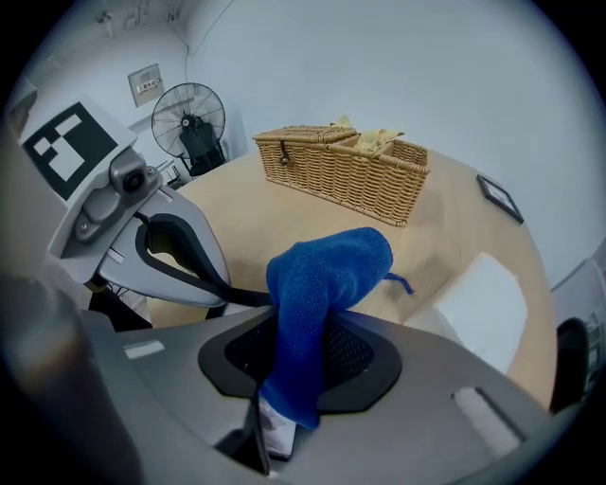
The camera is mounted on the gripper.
(1) Is the camera more than 13 centimetres away from the blue cloth at pixel (326, 276)?
Solution: No
(2) i need the depth for the surface at (294, 120)
A rough figure will do. Say it as you would aloud.
Solution: Eighty-five centimetres
(3) Find the depth of the surface at (241, 142). A rough figure will do. Say it as you would aloud.
Solution: One hundred forty centimetres
